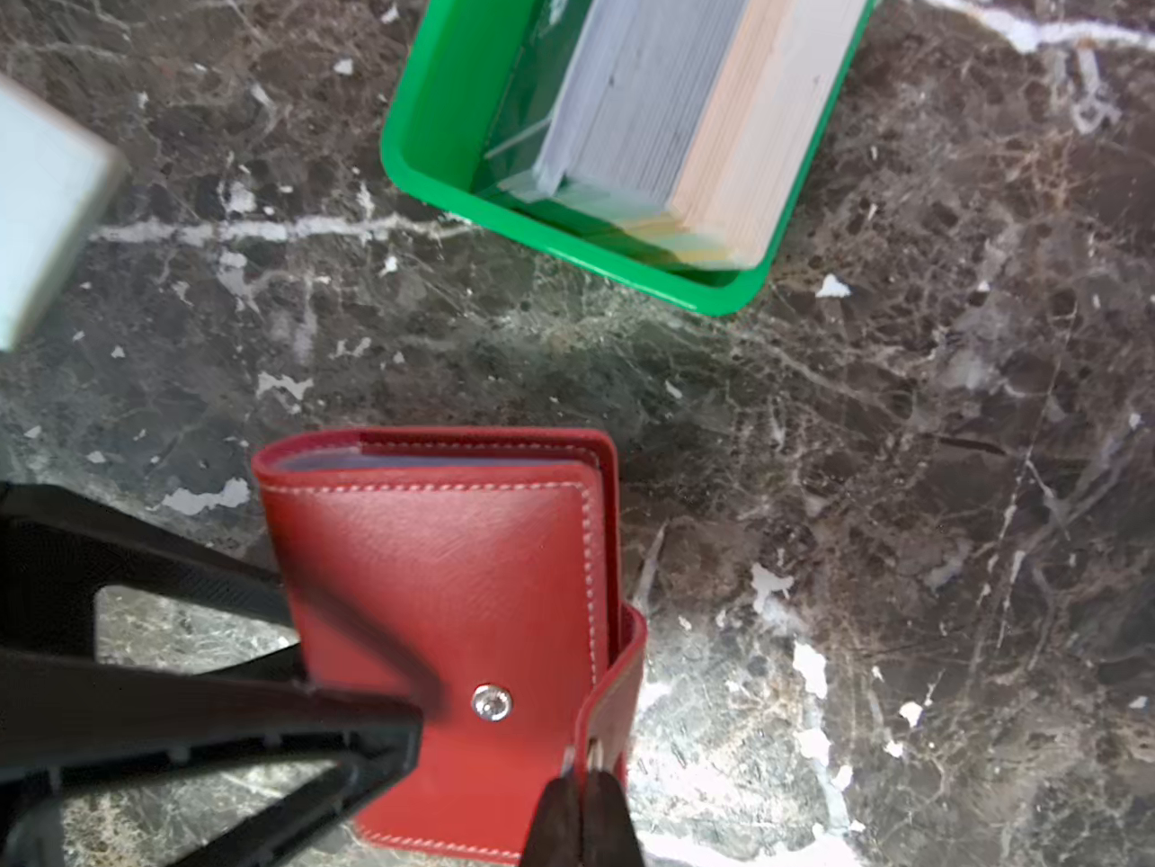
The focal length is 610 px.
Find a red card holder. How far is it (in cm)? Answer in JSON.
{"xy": [447, 537], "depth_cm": 12.0}
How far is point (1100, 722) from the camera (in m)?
0.160
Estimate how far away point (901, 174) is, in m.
0.166
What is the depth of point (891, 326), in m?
0.166
